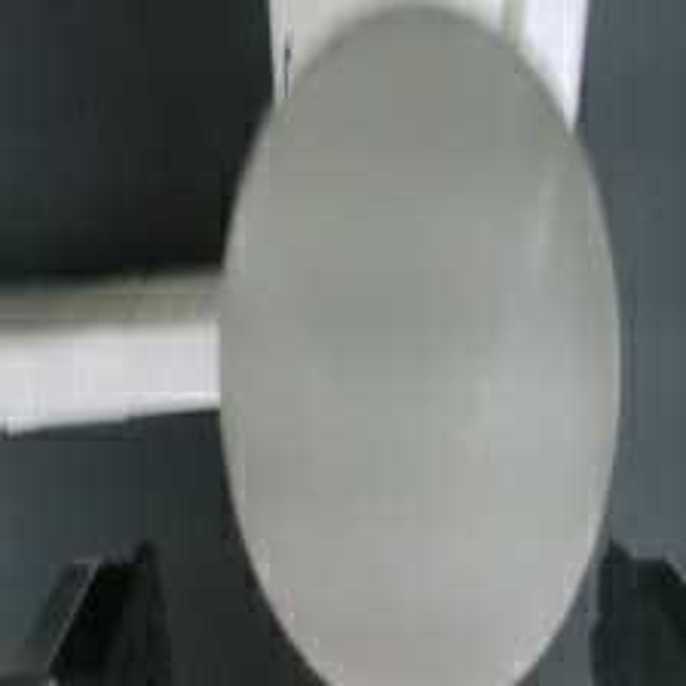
### Has point [586, 586] got more than 0.4 meters of space between it and the camera?
no

### Has point [145, 231] got more than 0.098 meters of space between it and the camera?
yes

### Has point [7, 574] got more than 0.55 meters of space between it and the camera?
no

### Has point [653, 408] got more than 0.1 meters of space between it and the camera?
yes

### Has point [641, 320] got more than 0.52 meters of space between it and the camera?
no

### Has point [50, 78] got more than 0.5 meters of space between it and the camera?
no

